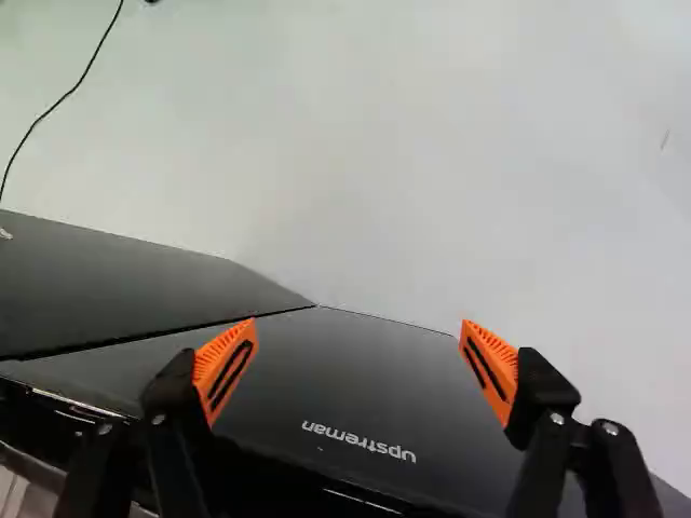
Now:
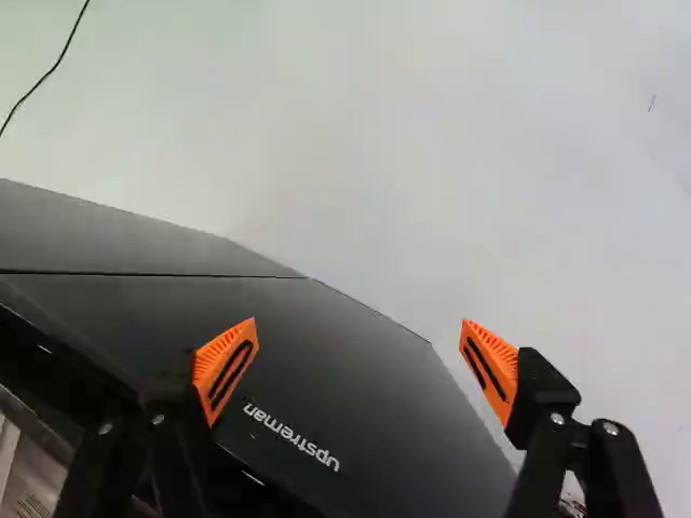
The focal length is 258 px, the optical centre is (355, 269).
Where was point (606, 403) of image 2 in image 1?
hidden
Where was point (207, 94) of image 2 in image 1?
[226, 120]
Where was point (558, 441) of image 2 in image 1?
on the gripper
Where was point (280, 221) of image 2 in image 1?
[292, 247]
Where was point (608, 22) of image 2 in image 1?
[622, 59]
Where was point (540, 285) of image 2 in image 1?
[555, 320]
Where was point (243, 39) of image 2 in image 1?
[262, 69]
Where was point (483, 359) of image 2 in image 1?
on the gripper
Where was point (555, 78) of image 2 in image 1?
[569, 113]
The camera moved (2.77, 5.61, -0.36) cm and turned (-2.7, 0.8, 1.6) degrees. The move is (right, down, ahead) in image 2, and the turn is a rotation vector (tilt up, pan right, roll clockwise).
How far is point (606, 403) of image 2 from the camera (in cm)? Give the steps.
In image 1: hidden, so can't triangulate
Depth ≈ 79.0 cm
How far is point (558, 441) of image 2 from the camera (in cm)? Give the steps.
In image 1: it moves with the camera, so can't triangulate
Depth ≈ 9.5 cm
